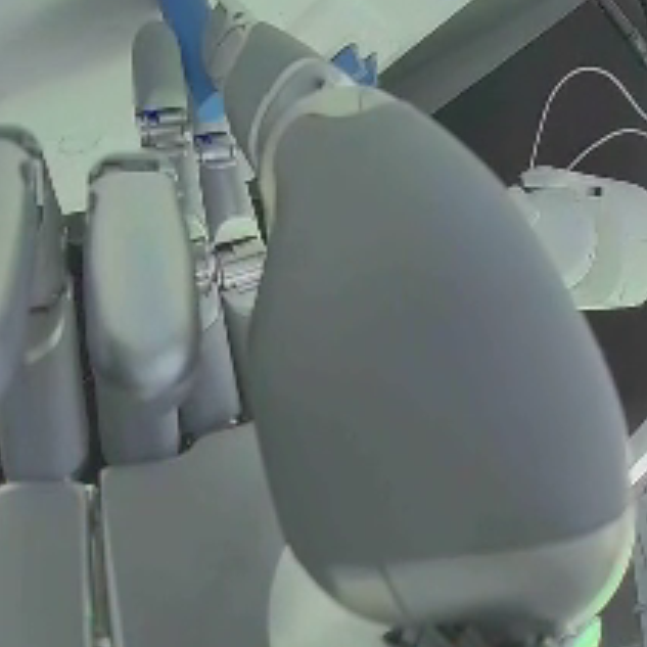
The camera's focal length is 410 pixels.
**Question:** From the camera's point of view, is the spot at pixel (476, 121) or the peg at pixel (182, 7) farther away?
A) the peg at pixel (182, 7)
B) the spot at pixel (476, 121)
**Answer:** B) the spot at pixel (476, 121)

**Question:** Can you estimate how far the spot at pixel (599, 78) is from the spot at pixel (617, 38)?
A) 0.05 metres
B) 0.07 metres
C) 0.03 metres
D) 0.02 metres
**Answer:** B) 0.07 metres

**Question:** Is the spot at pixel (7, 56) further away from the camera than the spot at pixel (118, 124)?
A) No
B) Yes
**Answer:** A) No

